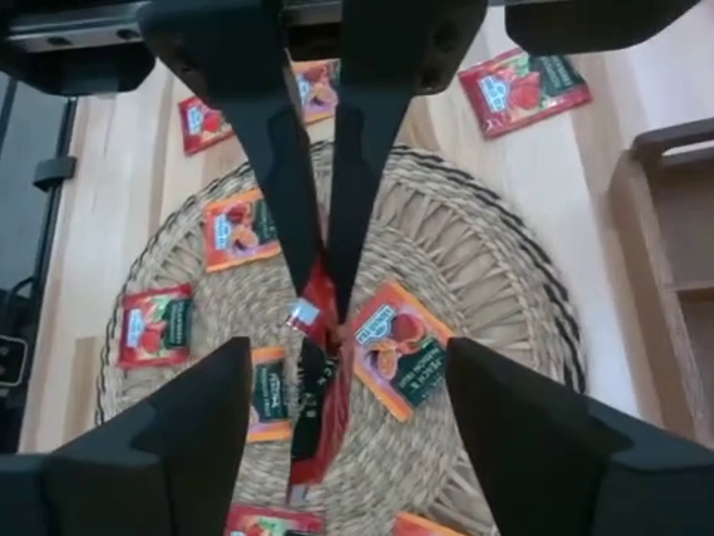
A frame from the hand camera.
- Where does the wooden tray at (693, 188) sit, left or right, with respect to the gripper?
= right
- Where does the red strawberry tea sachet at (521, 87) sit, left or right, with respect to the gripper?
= right
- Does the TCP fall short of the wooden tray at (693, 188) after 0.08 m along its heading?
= Yes.
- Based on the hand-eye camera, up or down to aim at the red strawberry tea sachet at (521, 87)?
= up
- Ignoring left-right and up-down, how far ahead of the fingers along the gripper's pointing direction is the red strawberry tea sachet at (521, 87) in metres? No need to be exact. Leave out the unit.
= 0.29
